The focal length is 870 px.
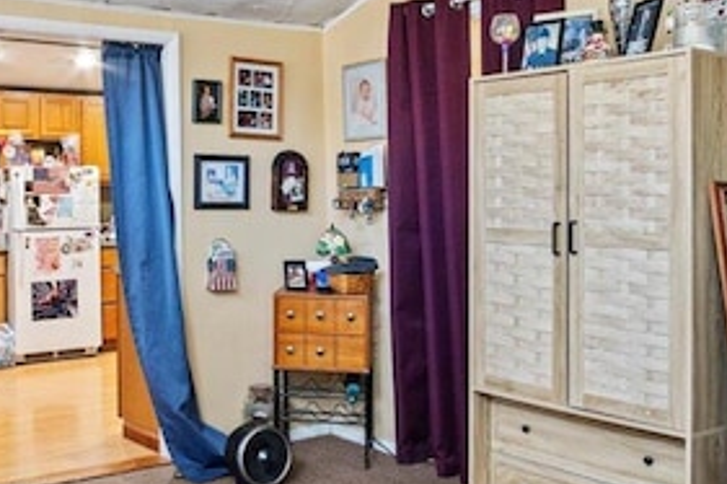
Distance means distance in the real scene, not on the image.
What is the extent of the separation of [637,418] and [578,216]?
0.64 metres

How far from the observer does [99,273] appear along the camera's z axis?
6.50 meters

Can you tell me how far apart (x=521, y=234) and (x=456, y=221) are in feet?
2.06

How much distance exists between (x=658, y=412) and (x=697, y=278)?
0.41 m

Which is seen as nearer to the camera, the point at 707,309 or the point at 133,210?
the point at 707,309

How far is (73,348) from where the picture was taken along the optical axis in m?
6.39

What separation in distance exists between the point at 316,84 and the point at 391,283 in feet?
3.98

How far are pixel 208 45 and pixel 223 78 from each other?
18cm

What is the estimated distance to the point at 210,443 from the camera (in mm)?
3945

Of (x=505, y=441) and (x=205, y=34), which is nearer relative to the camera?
(x=505, y=441)

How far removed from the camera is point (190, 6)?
399 centimetres

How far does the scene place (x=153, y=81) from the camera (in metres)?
3.99

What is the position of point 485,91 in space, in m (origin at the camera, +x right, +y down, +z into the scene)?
(0.42, -0.54, 3.21)

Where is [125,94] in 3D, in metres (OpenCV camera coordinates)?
(-1.11, -0.69, 3.93)

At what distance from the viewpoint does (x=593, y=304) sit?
9.61 ft

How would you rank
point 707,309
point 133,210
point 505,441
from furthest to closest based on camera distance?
point 133,210
point 505,441
point 707,309

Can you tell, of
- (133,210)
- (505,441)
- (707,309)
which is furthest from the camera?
(133,210)

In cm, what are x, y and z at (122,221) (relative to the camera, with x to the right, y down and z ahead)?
(-114, -10, 399)

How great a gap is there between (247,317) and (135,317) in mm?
585

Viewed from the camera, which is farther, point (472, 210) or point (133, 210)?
point (133, 210)

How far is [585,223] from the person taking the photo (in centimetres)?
294

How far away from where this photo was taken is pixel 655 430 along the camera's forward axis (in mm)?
2793

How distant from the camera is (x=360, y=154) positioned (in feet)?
14.3
